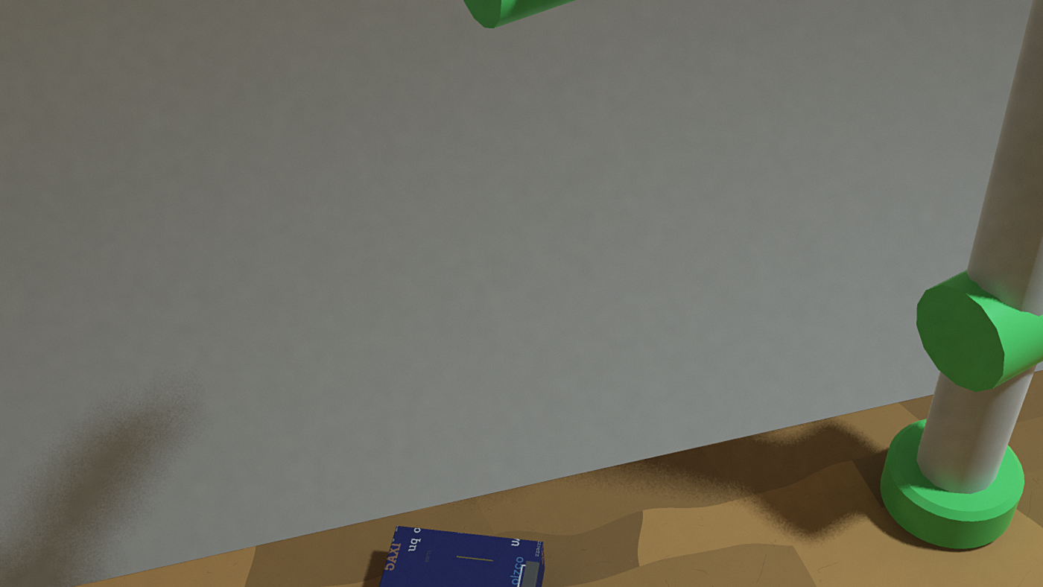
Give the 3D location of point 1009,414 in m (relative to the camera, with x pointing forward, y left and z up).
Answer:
(0.650, -0.265, -0.066)

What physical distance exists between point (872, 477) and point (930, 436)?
0.07 meters

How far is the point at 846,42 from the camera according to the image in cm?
263.5

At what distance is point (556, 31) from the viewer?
2.73 metres

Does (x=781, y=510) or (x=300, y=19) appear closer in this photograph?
(x=781, y=510)

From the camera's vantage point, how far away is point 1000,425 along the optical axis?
655 millimetres

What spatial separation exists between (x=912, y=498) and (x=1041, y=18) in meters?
0.30

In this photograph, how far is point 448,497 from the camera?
177.9cm

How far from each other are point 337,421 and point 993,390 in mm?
1382

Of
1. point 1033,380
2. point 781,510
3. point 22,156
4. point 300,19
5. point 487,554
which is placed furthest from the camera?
point 300,19

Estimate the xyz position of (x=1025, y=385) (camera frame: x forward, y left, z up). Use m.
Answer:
(0.640, -0.270, -0.049)

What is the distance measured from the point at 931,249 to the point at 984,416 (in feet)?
5.13

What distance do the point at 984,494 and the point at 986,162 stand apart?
5.798 feet

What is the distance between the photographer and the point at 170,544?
1.74m

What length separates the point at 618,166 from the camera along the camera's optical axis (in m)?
2.35

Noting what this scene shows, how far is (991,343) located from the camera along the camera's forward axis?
1.955 ft

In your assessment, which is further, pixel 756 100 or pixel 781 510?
pixel 756 100

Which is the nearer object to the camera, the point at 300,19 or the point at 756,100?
the point at 756,100

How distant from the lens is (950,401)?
65.8 cm

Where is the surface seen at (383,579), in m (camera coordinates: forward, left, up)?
(0.678, 0.078, -0.162)

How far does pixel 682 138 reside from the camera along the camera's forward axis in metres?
2.41

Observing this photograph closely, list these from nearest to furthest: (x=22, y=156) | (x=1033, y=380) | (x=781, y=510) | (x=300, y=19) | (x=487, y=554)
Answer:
(x=487, y=554), (x=781, y=510), (x=1033, y=380), (x=22, y=156), (x=300, y=19)

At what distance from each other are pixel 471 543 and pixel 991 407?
298mm
